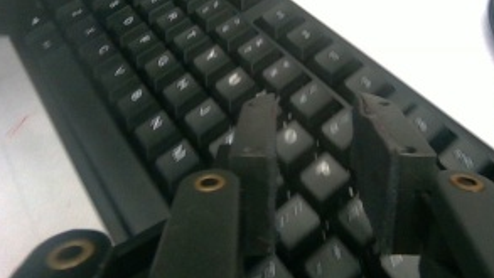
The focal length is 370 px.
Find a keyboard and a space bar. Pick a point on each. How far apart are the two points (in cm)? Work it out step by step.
Keyboard: at (166, 37), depth ≈ 18.2 cm
Space bar: at (110, 162), depth ≈ 14.7 cm
Gap across the image ≈ 5.8 cm
Depth gap = 18.2 − 14.7 = 3.5 cm
Total distance = √(gap across the image² + depth gap²) = √(5.8² + 3.5²) = 6.8 cm
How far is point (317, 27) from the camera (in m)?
0.174
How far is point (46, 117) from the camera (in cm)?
18.5
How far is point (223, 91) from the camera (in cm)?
15.7
